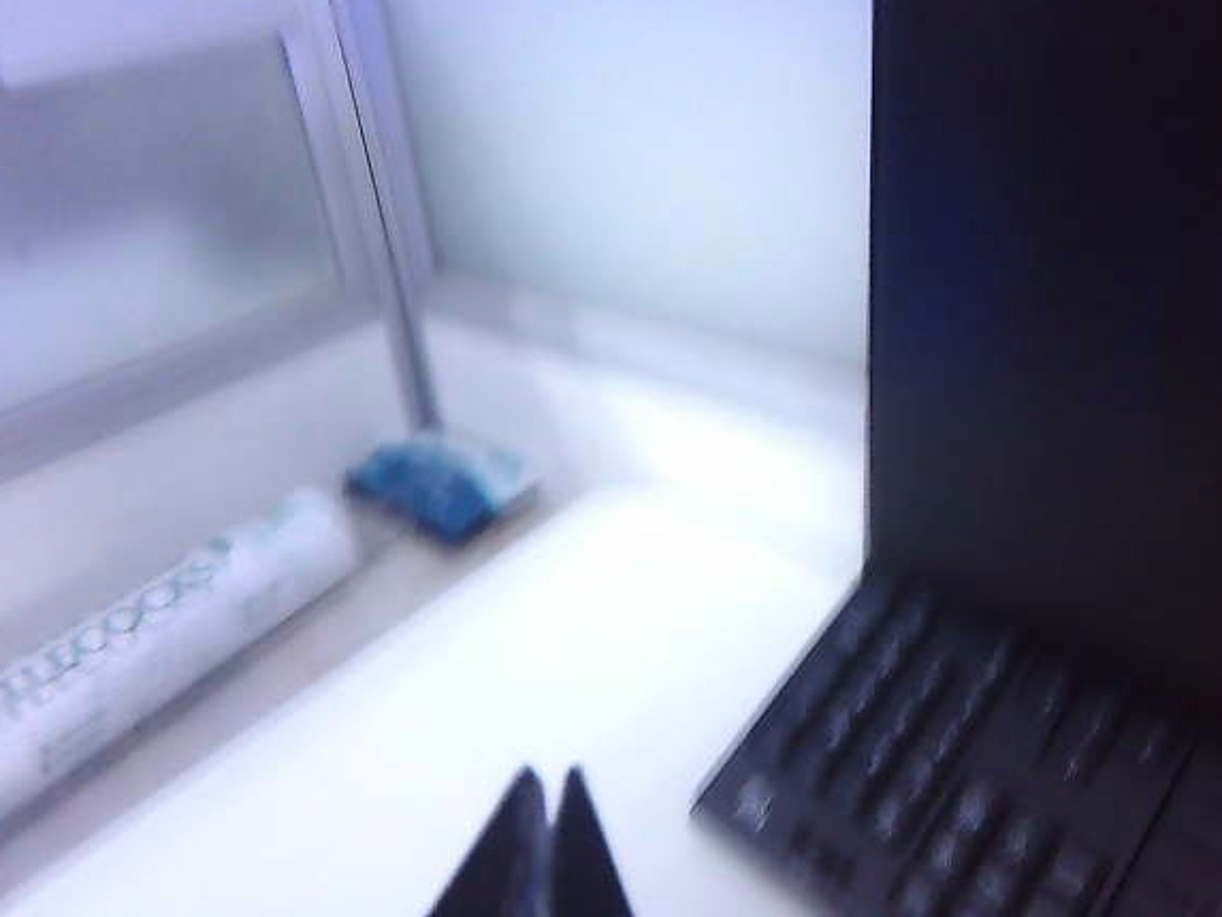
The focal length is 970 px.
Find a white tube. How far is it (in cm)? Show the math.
Position in the image: (69, 698)
Opposite edges: (103, 611), (166, 700)
Size in pixels = √((166 - 103)² + (700 - 611)²) = 109 px
Physical size ≈ 6.3 cm
Distance from the camera = focal length · physical size / size in pixels = 970 · 6.3 / 109 = 56.1 cm
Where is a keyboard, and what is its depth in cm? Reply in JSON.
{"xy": [941, 766], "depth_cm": 39.5}
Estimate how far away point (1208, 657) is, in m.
0.353
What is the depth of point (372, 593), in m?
0.677
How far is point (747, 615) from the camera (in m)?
0.533
